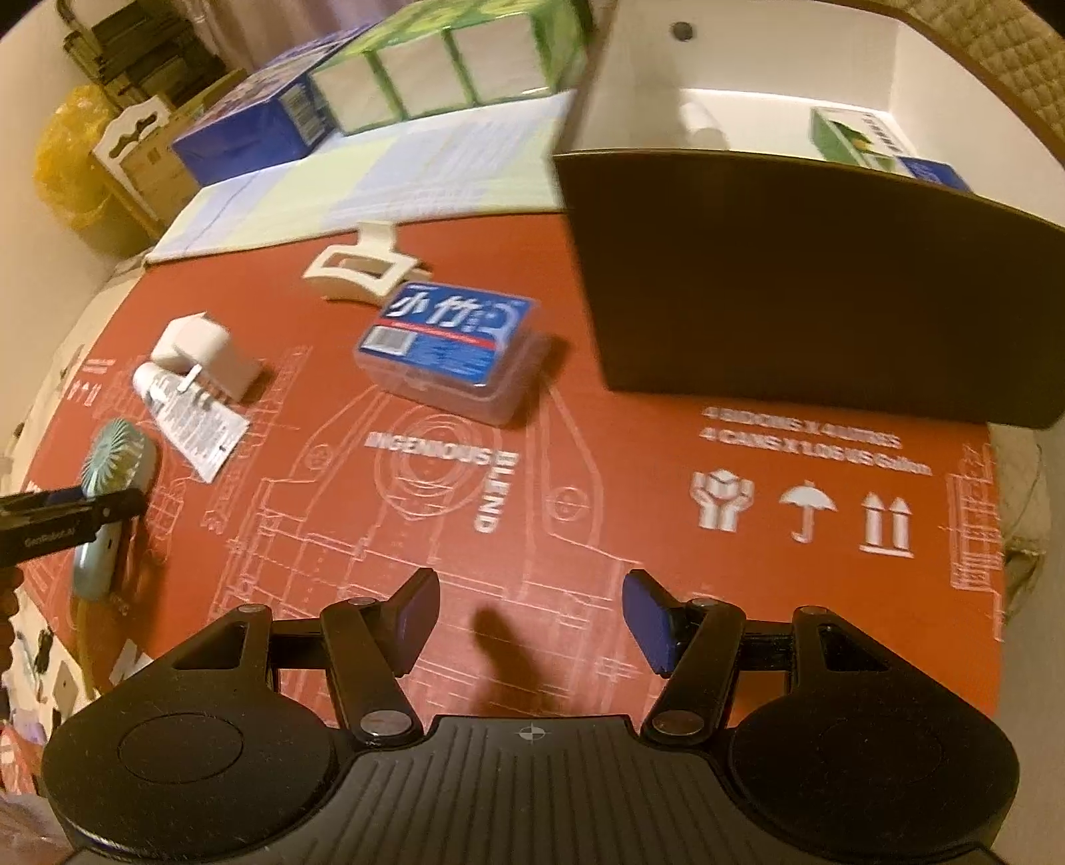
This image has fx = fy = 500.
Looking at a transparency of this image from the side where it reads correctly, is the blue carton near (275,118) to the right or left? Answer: Left
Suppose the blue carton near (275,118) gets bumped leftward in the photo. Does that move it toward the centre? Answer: No
